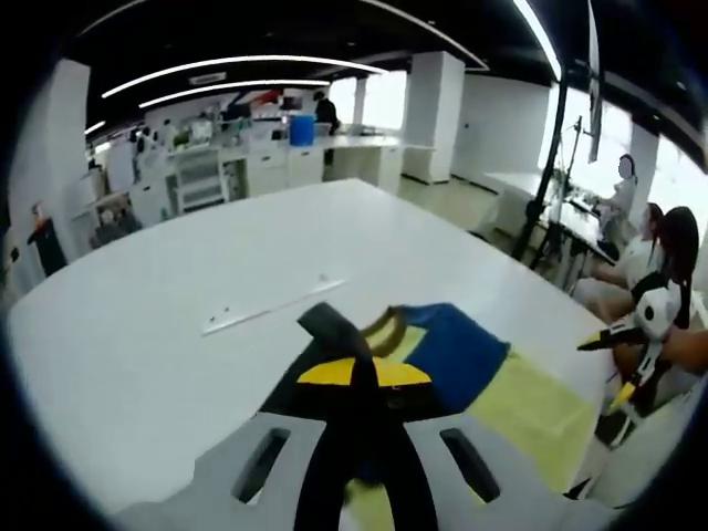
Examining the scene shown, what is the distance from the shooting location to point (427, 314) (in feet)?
1.27

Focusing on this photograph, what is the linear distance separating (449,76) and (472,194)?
2256 millimetres

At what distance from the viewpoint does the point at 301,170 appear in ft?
7.22

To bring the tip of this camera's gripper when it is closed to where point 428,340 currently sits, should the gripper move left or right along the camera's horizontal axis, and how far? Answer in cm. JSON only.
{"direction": "right", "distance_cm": 10.4}

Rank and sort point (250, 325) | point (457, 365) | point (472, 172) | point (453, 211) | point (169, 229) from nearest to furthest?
point (457, 365) → point (250, 325) → point (169, 229) → point (453, 211) → point (472, 172)

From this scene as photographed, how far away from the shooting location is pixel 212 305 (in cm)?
36.2

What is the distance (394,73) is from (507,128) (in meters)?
2.94

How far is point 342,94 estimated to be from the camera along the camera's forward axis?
18.202 ft

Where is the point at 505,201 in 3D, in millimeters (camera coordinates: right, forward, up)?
(1572, 2217, 648)

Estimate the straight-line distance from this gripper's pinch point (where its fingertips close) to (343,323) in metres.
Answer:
0.02

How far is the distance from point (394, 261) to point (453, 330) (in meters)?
0.22

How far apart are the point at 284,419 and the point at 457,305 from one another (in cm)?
41.5

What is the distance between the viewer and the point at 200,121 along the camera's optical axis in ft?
12.64

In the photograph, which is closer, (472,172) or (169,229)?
(169,229)

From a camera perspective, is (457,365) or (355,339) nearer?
(355,339)

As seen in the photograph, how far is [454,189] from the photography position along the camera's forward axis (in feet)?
13.01

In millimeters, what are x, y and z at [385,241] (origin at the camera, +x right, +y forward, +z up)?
(56, 596, 47)

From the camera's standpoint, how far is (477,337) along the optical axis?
33.4 centimetres

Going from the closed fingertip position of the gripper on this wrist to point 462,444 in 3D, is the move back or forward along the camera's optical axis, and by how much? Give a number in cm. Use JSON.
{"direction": "back", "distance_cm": 7.8}

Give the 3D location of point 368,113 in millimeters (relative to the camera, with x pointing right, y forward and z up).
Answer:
(140, 5171, 3745)

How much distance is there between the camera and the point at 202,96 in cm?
396.8

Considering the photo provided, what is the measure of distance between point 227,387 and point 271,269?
0.27m

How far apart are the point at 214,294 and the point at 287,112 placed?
5315mm

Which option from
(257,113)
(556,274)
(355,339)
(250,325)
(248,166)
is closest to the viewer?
(355,339)

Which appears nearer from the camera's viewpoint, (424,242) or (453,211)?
(424,242)

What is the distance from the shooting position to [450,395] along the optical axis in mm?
262

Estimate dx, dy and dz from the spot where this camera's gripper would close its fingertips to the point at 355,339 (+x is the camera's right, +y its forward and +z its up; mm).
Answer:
(-2, 7, 5)
